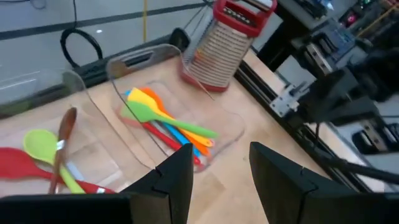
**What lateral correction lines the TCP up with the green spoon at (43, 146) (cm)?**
left by 25.8

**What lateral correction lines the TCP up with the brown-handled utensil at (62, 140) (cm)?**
left by 23.4

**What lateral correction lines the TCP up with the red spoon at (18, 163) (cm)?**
left by 28.4

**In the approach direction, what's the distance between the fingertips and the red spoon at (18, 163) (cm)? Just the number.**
15.8

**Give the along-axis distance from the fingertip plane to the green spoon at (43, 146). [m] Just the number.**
0.179

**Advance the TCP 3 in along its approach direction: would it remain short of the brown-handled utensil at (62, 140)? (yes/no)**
yes

